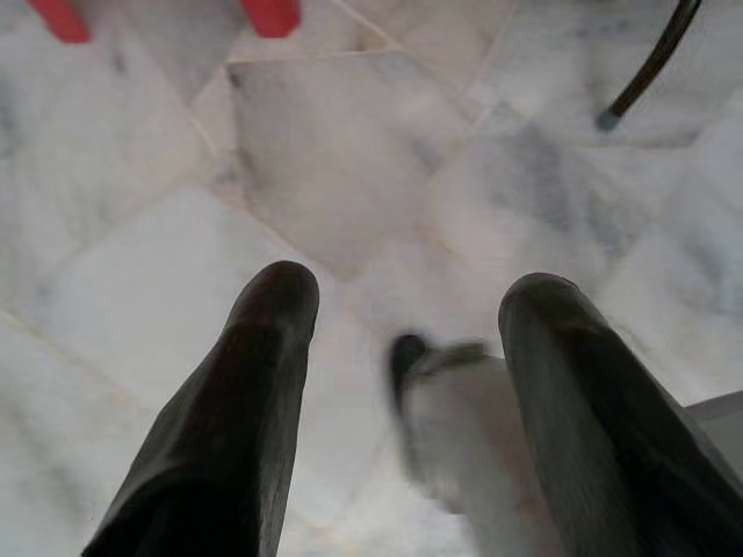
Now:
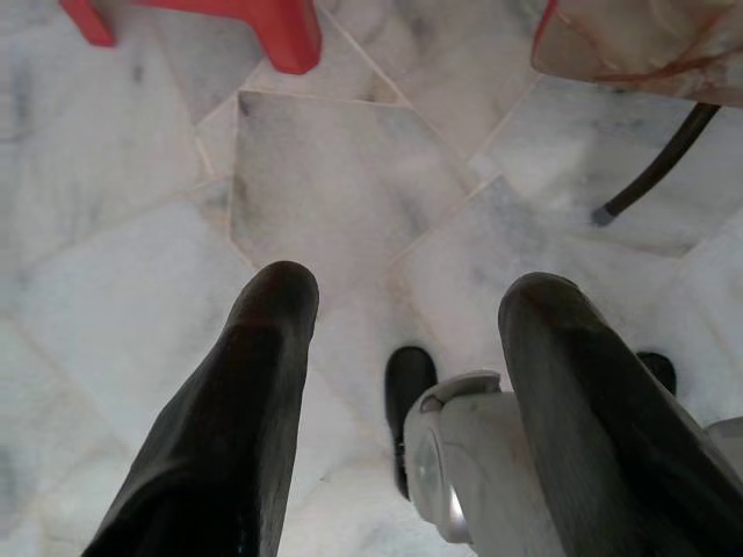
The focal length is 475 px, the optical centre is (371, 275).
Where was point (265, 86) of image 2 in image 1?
[251, 54]
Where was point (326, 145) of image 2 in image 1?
[325, 101]
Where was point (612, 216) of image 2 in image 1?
[616, 118]
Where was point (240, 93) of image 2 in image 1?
[228, 65]
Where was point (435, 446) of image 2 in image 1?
hidden
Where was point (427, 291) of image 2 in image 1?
[453, 226]
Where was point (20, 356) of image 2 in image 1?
[56, 371]
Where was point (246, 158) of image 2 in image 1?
[247, 128]
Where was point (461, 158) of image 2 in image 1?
[459, 90]
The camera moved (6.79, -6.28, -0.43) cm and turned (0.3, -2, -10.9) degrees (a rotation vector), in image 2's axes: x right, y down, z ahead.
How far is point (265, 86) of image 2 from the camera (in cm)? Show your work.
Match in image 1: (251, 54)
Lens distortion: small
Without the rotation = (251, 54) rotated by (-0.3, 2, 10.9) degrees = (312, 41)
Parallax in x = 312 − 265 = 47 px
Pixels from centre = 312 − 371 = -59 px
Depth = (focal length × move right − pixels from centre × move ahead) ÷ parallax = (475 × 6.79 − (-59) × (-0.43)) ÷ 47 = (3225.25 − 25.37) ÷ 47 = 3199.88 ÷ 47 = 68.1 cm
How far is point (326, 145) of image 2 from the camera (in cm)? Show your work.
Match in image 1: (325, 101)
Lens distortion: small
Without the rotation = (325, 101) rotated by (-0.3, 2, 10.9) degrees = (375, 100)
Parallax in x = 375 − 326 = 49 px
Pixels from centre = 375 − 371 = 4 px
Depth = (focal length × move right − pixels from centre × move ahead) ÷ parallax = (475 × 6.79 − 4 × (-0.43)) ÷ 49 = (3225.25 − (-1.72)) ÷ 49 = 3226.97 ÷ 49 = 65.9 cm
